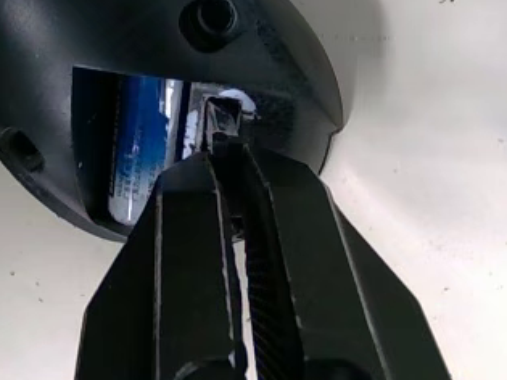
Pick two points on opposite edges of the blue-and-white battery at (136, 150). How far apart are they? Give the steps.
Real size: about 1.1 cm
Edge pixels: (115, 148), (174, 154)
Size in pixels = sqrt((174 - 115)^2 + (154 - 148)^2) = 59 px
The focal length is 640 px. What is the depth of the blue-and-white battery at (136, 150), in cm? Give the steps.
Distance = focal length * real size / size in pixels = 640 * 1.1 / 59 = 11.9 cm
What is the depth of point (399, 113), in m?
0.120
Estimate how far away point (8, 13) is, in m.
0.101
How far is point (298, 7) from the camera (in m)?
0.119
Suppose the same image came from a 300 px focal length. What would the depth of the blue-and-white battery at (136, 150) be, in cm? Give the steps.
Distance = focal length * real size / size in pixels = 300 * 1.1 / 59 = 5.6 cm
